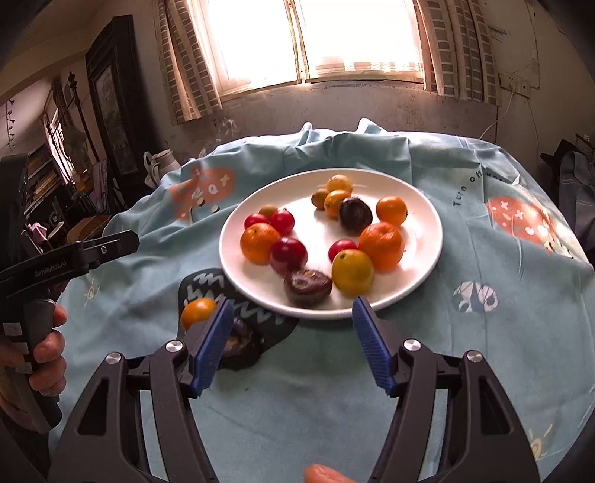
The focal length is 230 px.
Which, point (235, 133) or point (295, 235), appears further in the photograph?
point (235, 133)

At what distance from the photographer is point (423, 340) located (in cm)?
15.2

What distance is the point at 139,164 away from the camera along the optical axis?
4.076ft

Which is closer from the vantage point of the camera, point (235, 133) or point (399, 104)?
point (399, 104)

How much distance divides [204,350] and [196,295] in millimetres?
179

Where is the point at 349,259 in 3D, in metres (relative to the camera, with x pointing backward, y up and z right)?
(-0.180, -0.014, 0.044)

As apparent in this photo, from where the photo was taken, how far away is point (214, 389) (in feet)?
0.523

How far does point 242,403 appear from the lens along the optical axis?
148 mm

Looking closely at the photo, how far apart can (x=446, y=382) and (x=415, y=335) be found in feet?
0.366

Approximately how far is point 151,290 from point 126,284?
6.8cm

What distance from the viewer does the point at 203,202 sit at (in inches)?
14.33

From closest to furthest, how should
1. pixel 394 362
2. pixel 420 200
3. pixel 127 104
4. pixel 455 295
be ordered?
pixel 394 362, pixel 455 295, pixel 420 200, pixel 127 104

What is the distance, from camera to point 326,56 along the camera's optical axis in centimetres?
74.6

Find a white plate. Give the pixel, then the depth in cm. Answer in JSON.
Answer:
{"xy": [424, 207], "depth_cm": 24.1}

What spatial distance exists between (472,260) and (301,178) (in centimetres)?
26.5

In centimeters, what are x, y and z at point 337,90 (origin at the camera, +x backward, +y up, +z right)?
(-84.4, 67.7, 18.9)

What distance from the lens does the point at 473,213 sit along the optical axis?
242 millimetres

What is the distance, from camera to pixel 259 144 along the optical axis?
1.348 feet
